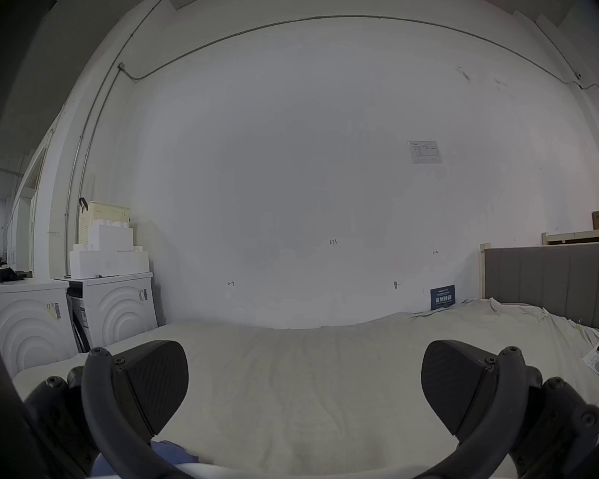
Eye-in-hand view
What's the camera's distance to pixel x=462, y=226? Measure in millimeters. 1064 mm
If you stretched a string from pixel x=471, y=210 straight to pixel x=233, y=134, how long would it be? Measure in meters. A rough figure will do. 1.69 m
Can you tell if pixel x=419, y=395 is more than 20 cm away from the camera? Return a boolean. True
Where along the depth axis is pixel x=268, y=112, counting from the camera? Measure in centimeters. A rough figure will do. 129 cm
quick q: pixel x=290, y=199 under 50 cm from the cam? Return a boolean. False
